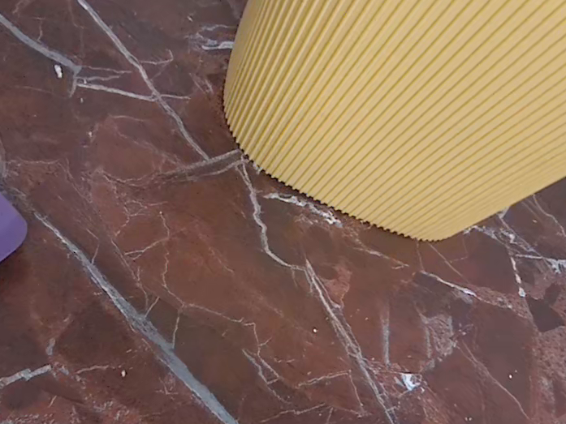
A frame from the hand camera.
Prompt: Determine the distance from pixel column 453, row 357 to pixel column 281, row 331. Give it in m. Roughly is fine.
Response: 0.12m

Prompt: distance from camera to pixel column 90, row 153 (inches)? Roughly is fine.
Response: 13in

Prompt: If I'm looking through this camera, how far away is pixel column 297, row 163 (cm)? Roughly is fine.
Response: 34cm

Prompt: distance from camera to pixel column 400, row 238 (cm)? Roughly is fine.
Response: 38cm

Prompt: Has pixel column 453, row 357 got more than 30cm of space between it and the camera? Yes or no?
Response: yes

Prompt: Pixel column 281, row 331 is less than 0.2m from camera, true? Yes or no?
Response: no

